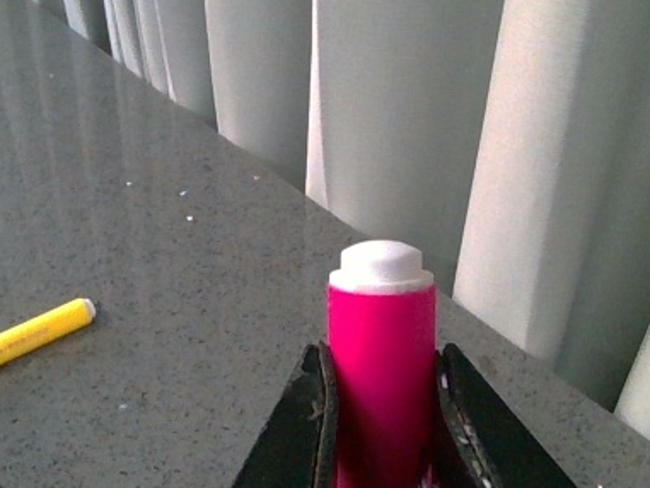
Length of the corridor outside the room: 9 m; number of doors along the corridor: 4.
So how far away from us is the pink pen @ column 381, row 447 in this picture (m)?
That's 0.091 meters.
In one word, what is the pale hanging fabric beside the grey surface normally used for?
Shading
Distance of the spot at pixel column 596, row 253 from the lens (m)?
I'd estimate 0.381 meters.
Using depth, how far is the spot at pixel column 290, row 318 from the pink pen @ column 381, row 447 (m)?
Somewhere around 0.312 meters.
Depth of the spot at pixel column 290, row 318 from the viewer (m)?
Around 0.401 meters.
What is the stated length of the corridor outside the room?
9 m
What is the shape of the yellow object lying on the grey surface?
It is a long, slender cylinder.
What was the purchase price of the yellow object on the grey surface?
The photo does not show its price, so I cannot tell.
